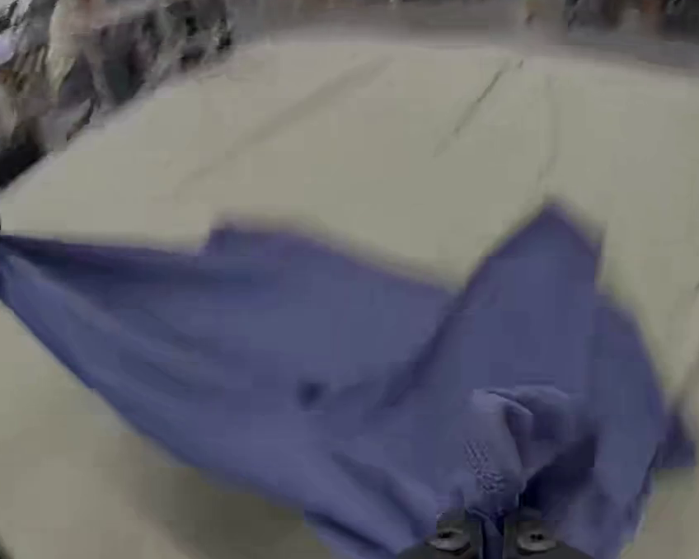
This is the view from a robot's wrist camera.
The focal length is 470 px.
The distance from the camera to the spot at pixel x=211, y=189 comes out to 74 centimetres.
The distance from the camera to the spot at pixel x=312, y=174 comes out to 70 centimetres.
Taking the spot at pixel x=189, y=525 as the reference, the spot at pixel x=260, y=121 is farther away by 58 centimetres.
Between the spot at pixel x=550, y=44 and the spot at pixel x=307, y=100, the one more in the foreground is the spot at pixel x=307, y=100.
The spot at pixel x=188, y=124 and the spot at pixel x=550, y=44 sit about 272 centimetres from each other.
